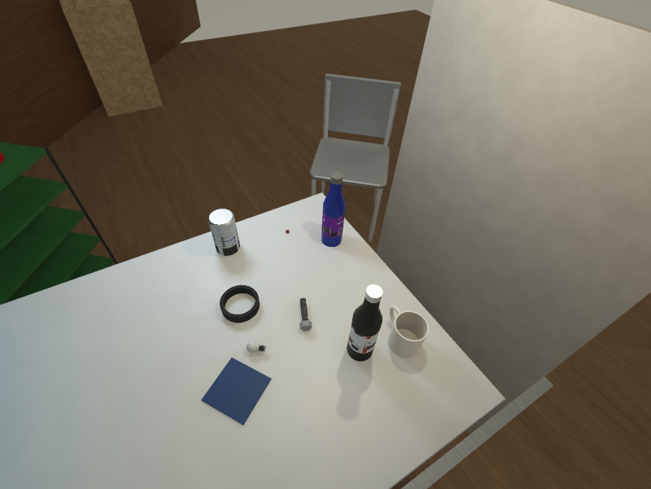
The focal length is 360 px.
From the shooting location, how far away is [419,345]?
0.777m

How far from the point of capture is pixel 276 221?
42.79 inches

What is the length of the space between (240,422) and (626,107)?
95.0 centimetres

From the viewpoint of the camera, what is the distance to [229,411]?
714 millimetres

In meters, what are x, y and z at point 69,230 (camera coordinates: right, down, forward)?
(-1.125, -0.063, 1.566)

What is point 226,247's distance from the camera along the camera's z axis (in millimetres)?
956

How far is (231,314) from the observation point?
83.6cm

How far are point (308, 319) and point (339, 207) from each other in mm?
294

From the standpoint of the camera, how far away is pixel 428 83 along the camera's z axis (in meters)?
1.053

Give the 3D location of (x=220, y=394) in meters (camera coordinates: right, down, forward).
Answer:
(-0.216, 0.309, 0.734)

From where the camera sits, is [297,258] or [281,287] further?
[297,258]

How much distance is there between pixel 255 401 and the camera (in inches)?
28.67

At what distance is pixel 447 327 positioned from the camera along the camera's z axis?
4.620ft

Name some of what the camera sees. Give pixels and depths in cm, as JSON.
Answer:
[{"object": "can", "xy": [224, 231], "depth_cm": 91.3}, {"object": "bottle", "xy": [365, 325], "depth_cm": 69.2}, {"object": "tile", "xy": [237, 390], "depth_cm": 74.1}, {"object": "mug", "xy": [408, 329], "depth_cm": 85.0}]

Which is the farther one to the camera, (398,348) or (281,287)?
(281,287)

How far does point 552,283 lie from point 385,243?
0.740 meters

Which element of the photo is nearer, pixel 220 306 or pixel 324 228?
pixel 220 306

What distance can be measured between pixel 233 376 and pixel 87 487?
0.296 m
